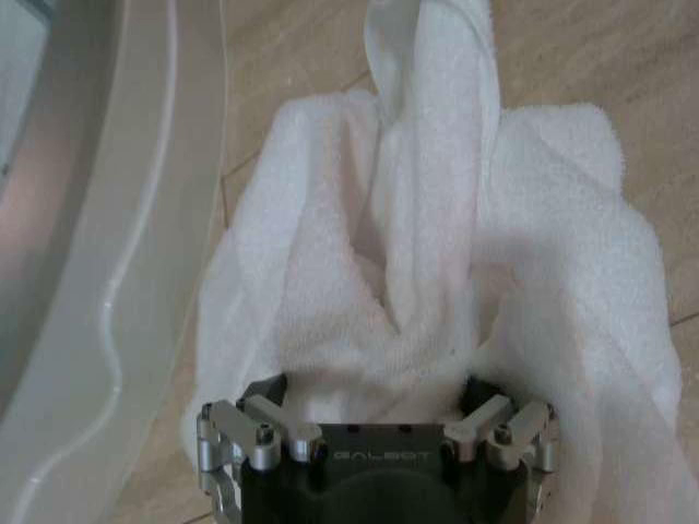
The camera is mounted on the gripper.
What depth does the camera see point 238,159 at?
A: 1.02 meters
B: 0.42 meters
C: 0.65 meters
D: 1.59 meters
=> B
